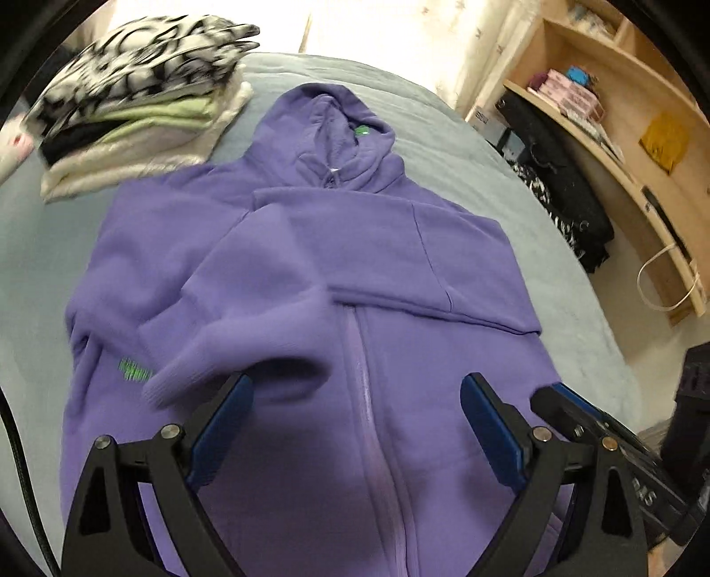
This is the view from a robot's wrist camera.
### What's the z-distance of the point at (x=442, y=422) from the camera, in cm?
19.5 cm.

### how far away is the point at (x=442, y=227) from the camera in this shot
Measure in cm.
34.0 cm.

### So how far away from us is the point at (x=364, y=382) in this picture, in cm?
19.9 cm.

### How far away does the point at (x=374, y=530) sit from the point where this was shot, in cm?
13.2 cm.

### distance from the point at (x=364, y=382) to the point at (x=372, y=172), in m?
0.268 m.

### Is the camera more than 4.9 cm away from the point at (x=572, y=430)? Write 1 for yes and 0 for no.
1

